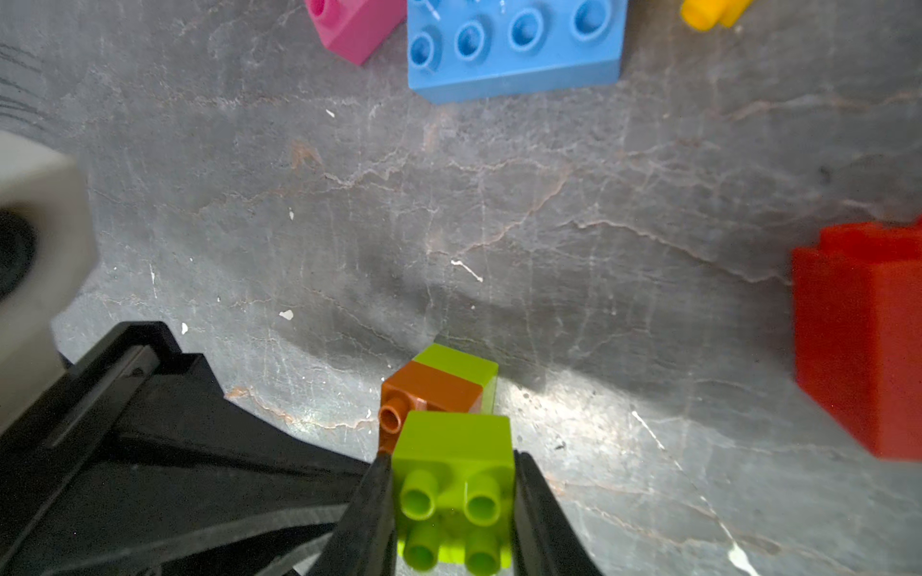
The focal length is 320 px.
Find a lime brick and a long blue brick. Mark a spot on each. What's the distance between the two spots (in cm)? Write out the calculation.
Lime brick: pixel (453, 462), depth ≈ 8.2 cm
Long blue brick: pixel (484, 49), depth ≈ 9.3 cm
Offset across the image ≈ 10.6 cm
Depth offset = 9.3 - 8.2 = 1.1 cm
Straight-line distance = √(offset across the image² + depth offset²) = √(10.6² + 1.1²) = 10.7 cm
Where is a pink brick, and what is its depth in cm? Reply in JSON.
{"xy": [353, 25], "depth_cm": 11.6}
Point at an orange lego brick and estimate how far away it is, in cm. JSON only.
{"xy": [420, 387], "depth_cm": 11.3}
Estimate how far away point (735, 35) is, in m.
0.086
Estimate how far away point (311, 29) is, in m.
0.142
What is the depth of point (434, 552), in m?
0.082
